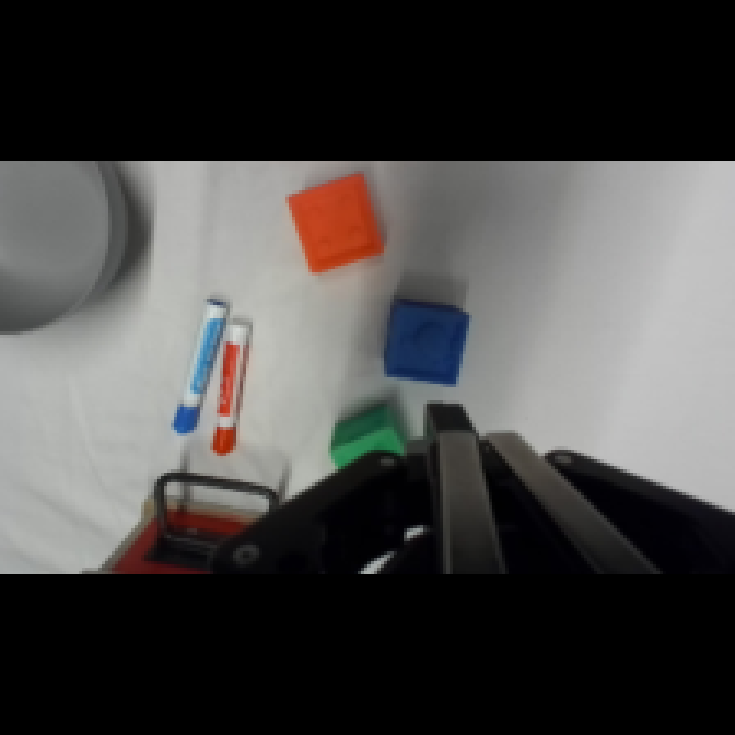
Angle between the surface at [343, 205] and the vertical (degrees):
89°
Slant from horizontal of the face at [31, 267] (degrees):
8°
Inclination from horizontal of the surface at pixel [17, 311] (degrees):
59°
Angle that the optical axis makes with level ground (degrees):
77°
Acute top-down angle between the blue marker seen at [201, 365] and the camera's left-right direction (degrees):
69°
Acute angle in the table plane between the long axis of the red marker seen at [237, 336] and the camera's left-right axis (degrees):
78°
